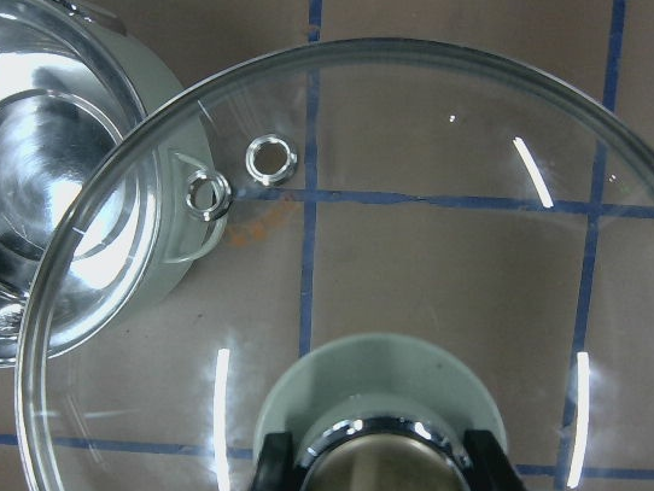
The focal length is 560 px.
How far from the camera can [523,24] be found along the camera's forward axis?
0.443 meters

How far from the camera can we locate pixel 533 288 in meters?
0.470

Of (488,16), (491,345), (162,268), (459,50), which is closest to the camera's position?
(459,50)

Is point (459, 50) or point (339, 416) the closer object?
point (339, 416)

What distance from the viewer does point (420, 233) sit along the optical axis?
46.9 centimetres

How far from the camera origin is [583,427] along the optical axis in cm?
47.6

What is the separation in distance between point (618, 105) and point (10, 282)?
502mm

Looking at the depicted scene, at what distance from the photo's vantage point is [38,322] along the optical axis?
0.640ft

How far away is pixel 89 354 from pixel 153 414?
0.227ft

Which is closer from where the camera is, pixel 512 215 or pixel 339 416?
pixel 339 416

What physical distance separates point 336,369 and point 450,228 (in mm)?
333

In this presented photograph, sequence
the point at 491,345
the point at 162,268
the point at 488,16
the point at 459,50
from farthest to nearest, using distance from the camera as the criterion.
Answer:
the point at 491,345
the point at 488,16
the point at 162,268
the point at 459,50

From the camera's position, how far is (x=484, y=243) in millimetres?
467

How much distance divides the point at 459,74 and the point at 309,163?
274mm

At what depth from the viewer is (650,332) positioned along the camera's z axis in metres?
0.437

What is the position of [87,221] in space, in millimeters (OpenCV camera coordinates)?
(-83, -8, 195)

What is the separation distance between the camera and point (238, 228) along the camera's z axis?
0.476 m

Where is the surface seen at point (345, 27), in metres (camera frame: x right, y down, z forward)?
(0.015, -0.174, 0.451)

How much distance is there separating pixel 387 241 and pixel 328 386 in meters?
0.327

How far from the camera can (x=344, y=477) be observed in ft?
0.413

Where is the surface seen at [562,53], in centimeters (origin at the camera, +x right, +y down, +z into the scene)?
(18.6, -15.1, 44.4)

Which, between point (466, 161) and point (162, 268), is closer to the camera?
point (162, 268)

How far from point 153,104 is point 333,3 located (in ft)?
0.588
